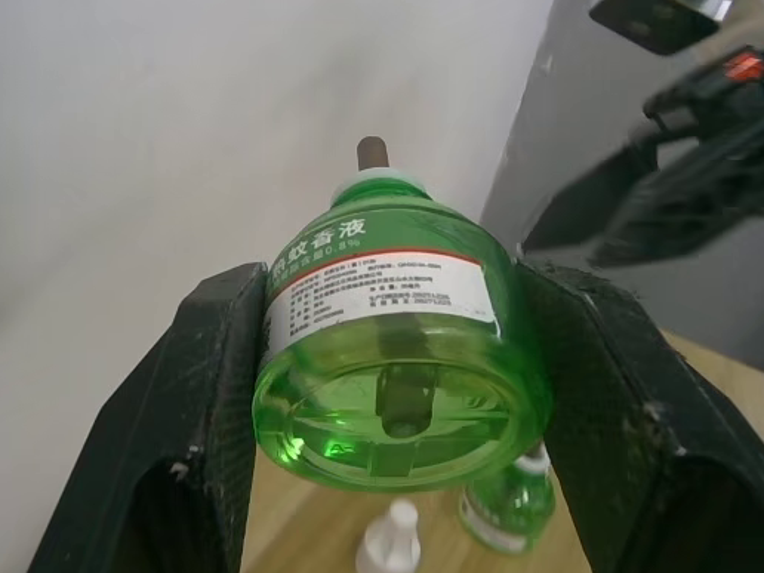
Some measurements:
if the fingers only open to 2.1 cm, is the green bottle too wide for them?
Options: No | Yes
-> Yes
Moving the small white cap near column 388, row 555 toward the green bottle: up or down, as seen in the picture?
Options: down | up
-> up
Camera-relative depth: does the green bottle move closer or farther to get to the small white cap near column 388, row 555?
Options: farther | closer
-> farther
